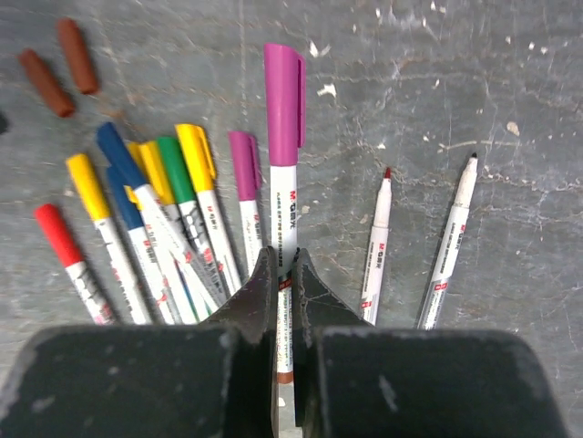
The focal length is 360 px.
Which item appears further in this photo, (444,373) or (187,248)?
(187,248)

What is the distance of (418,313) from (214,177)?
6.03 inches

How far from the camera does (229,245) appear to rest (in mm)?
219

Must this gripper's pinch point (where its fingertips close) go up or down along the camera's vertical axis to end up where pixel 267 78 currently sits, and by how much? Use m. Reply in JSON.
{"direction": "up", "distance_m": 0.067}

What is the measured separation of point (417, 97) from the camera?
8.21 inches

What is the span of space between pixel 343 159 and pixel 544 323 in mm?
161

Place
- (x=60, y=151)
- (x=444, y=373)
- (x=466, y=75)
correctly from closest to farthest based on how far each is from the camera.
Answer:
(x=444, y=373)
(x=466, y=75)
(x=60, y=151)

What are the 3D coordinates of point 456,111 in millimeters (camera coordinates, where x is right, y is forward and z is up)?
(97, 208, 64)

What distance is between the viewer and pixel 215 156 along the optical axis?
0.220 metres

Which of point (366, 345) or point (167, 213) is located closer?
point (366, 345)

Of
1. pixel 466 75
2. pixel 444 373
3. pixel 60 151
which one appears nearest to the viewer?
pixel 444 373

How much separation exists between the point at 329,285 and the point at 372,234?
4.2cm

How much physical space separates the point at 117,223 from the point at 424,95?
0.205 metres

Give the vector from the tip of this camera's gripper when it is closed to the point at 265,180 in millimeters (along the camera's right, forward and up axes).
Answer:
(-14, 70, 41)

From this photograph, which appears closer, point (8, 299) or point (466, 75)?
point (466, 75)

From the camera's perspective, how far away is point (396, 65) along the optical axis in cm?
20.7

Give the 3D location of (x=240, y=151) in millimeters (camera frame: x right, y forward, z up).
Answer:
(-30, 208, 40)

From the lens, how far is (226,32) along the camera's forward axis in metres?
0.212

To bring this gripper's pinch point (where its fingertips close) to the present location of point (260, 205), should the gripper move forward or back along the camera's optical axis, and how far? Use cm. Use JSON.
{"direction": "forward", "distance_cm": 7.2}

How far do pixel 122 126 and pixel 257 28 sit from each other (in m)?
0.103

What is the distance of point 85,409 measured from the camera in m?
0.030

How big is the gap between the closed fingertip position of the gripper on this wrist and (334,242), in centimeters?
7.7

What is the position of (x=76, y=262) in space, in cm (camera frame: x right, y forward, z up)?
(-13.7, 22.5, -2.7)

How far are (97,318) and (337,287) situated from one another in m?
0.155

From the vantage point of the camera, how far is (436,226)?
0.709 ft

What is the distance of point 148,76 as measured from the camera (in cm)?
21.7

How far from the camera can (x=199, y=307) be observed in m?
0.221
